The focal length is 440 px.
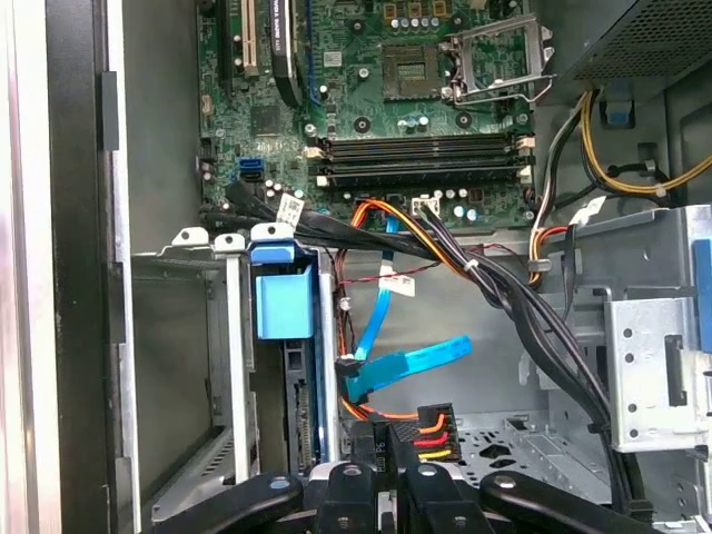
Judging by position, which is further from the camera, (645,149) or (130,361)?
(645,149)

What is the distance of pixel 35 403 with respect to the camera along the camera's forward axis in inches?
13.44

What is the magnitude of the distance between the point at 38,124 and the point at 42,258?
0.108 meters

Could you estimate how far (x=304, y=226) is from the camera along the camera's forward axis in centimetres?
25.8

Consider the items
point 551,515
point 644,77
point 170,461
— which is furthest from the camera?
point 644,77

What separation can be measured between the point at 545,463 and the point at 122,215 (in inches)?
10.08

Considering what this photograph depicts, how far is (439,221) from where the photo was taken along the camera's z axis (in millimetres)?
277

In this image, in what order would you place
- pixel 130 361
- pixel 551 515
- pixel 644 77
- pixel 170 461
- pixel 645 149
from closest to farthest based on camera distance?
pixel 551 515 → pixel 130 361 → pixel 170 461 → pixel 644 77 → pixel 645 149

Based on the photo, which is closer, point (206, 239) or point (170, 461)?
point (206, 239)

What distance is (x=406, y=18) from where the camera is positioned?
0.325 m

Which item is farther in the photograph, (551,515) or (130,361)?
(130,361)

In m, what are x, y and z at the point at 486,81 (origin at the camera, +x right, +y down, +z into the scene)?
(0.098, -0.141, 0.324)

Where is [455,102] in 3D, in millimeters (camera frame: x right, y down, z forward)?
(74, -123, 320)

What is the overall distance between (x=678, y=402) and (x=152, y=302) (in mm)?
255

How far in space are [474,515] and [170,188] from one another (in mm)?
240

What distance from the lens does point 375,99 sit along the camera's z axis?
326 mm

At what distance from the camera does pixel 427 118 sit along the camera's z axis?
325 millimetres

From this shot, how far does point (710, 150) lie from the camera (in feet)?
0.971

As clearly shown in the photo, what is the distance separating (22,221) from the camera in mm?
346

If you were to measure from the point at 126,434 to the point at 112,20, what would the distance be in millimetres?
164

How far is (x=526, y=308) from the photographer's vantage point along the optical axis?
237 millimetres

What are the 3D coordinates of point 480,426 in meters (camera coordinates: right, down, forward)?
(0.096, 0.117, 0.332)

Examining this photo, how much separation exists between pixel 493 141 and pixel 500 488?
26.5 cm
